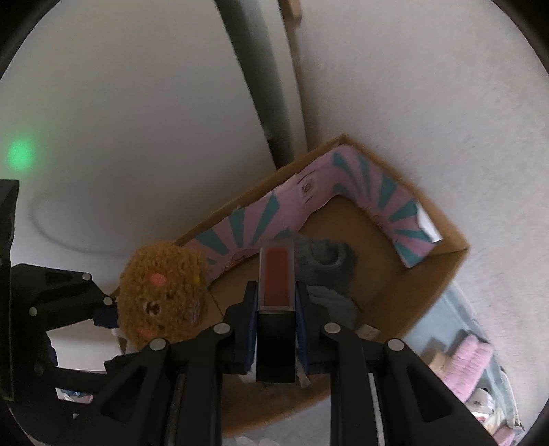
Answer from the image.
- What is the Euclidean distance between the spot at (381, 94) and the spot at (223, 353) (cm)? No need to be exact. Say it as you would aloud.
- twenty-two centimetres
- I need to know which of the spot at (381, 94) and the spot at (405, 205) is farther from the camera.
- the spot at (405, 205)
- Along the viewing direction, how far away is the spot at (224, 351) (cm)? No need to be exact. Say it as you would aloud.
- seven centimetres
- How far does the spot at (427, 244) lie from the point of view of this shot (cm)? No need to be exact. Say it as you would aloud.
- eighteen centimetres
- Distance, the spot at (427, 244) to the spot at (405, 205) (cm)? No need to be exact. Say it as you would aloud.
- five centimetres
